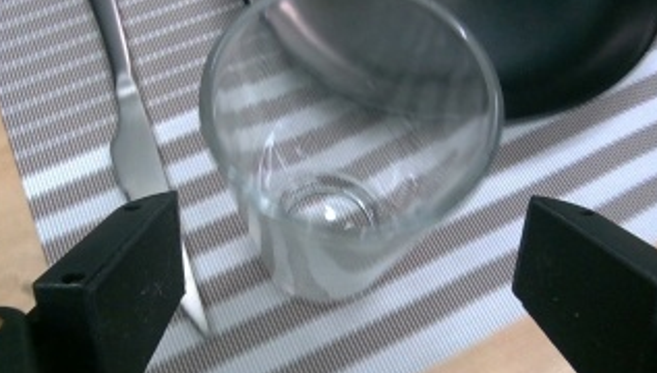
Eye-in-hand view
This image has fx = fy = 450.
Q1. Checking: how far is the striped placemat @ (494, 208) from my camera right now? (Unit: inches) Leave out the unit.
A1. 8.0

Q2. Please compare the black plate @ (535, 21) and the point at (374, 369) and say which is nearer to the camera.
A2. point at (374, 369)

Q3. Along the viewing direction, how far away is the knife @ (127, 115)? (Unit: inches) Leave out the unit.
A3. 8.2

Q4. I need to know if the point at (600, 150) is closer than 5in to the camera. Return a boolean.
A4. False

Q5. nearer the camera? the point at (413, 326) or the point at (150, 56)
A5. point at (413, 326)

